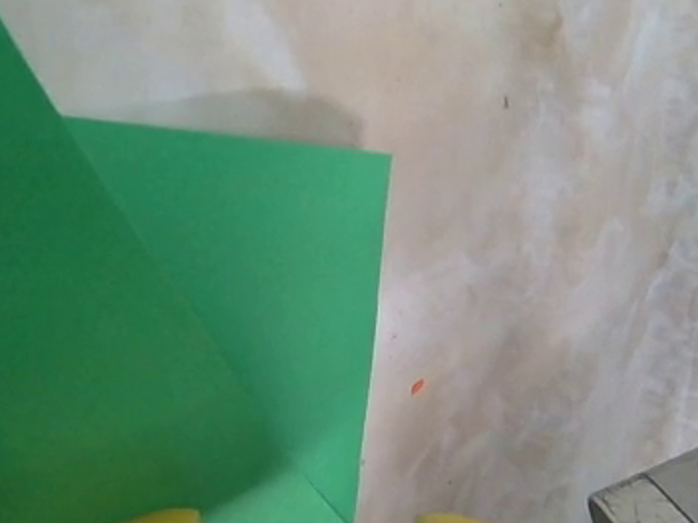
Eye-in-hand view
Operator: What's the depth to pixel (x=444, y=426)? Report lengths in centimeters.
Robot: 15.3 centimeters
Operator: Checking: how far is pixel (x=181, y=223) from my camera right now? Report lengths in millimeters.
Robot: 88 millimeters
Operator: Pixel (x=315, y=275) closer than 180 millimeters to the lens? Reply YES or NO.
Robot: YES
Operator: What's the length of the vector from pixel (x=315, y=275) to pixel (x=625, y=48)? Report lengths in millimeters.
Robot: 132 millimeters
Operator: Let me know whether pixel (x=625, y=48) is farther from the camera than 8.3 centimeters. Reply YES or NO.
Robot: YES
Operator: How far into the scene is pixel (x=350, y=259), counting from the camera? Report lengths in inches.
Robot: 4.5 inches
